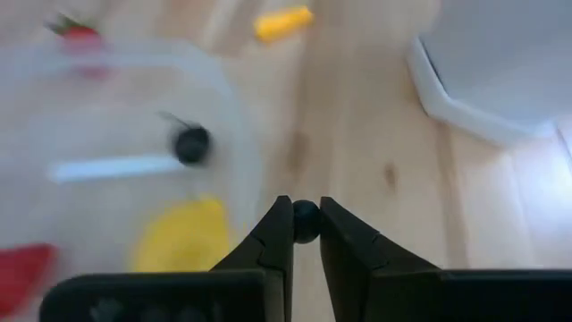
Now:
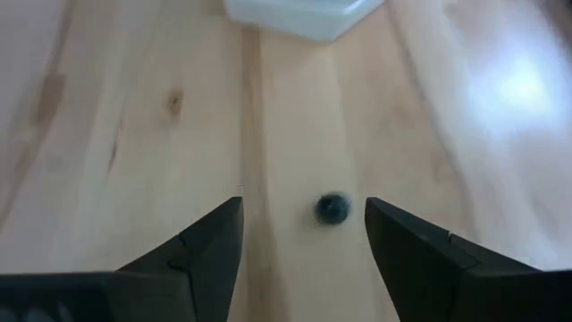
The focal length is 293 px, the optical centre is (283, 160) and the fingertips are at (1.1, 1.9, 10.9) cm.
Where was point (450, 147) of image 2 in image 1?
out of view
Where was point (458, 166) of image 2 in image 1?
out of view
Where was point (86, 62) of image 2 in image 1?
[321, 125]
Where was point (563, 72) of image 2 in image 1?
out of view
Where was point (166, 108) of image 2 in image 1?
[383, 177]
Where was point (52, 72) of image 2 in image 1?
[298, 129]
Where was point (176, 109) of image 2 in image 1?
[392, 179]
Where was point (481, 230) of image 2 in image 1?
out of view
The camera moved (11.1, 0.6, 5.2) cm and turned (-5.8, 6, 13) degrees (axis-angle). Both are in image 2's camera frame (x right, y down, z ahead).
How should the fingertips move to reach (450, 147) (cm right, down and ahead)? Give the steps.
In image 1: out of view, so can't triangulate
Depth: about 16.1 cm
Right of the camera = (x - centre x) * depth / focal length = (450 - 283) * 16.1 / 293 = 9.2 cm
Down from the camera = (y - centre y) * depth / focal length = (147 - 160) * 16.1 / 293 = -0.7 cm
Offset = (right, down, depth) - fingertips = (9.2, -0.7, 16.1) - (1.1, 1.9, 10.9) = (8.1, -2.6, 5.2) cm
Is that point where the fingertips would close? no
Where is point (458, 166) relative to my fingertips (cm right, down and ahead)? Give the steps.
In image 1: out of view, so can't triangulate
Depth: about 15.6 cm
Right of the camera = (x - centre x) * depth / focal length = (458 - 283) * 15.6 / 293 = 9.3 cm
Down from the camera = (y - centre y) * depth / focal length = (166 - 160) * 15.6 / 293 = 0.3 cm
Offset = (right, down, depth) - fingertips = (9.3, 0.3, 15.6) - (1.1, 1.9, 10.9) = (8.2, -1.6, 4.7) cm
Is that point where the fingertips would close? no
